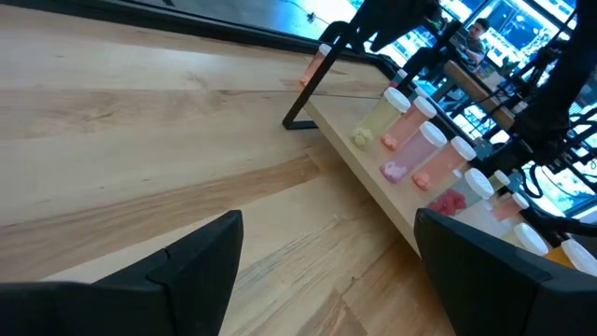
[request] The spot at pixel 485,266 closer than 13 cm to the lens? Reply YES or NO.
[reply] YES
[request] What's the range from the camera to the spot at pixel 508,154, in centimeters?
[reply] about 60.8 cm
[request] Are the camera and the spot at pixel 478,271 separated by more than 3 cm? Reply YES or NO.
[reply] YES
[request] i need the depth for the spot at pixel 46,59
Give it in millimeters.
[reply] about 219 mm
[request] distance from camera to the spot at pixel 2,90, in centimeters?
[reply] about 18.7 cm
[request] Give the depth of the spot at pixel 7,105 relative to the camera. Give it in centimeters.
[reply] about 18.4 cm
